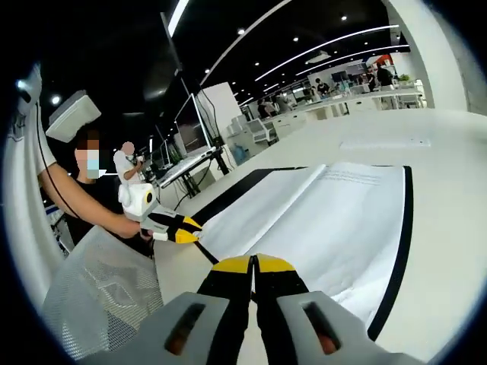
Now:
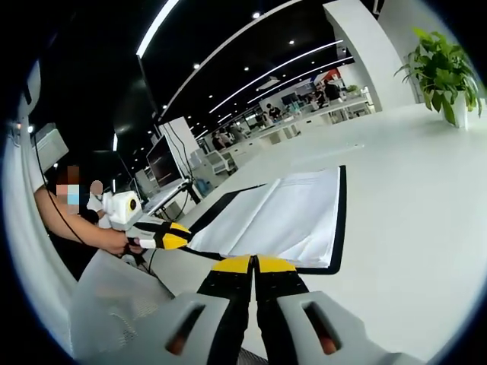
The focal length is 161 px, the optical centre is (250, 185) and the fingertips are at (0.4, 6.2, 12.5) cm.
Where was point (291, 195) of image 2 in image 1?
[340, 193]
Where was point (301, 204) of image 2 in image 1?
[355, 208]
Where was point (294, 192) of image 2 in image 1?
[344, 189]
